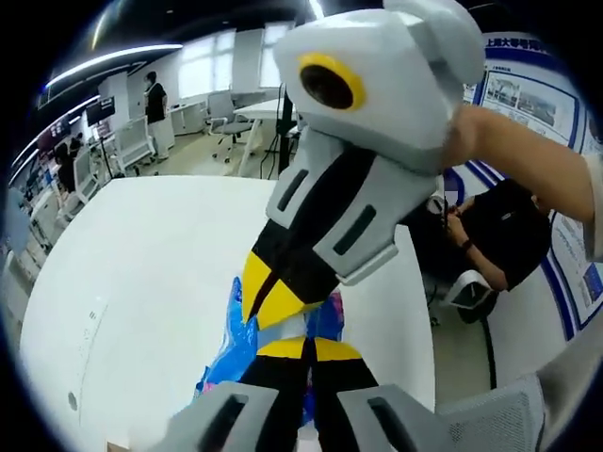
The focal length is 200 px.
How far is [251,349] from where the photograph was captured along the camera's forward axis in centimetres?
10.8

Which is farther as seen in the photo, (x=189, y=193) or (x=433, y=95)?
(x=189, y=193)

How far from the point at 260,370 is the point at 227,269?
0.261 meters

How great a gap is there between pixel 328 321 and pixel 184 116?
4621 millimetres

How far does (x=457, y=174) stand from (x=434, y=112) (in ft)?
6.955

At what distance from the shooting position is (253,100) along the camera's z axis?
307.0 cm

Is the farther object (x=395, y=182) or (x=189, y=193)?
(x=189, y=193)

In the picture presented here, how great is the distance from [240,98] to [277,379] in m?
4.439

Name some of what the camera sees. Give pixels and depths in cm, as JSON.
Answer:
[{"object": "blue plastic pack", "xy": [229, 341], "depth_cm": 11.7}]

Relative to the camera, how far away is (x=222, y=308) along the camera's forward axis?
0.847 feet

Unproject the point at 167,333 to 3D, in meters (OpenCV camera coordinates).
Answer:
(-0.209, 0.128, 0.212)

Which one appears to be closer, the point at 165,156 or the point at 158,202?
the point at 158,202

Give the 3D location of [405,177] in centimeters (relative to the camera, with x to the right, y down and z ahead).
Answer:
(4.1, -2.9, 7.5)

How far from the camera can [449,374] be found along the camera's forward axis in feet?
2.641

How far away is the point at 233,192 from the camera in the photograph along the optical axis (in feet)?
1.499

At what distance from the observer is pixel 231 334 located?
0.387ft

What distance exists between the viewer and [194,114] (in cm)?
282.6

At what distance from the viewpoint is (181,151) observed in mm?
2569
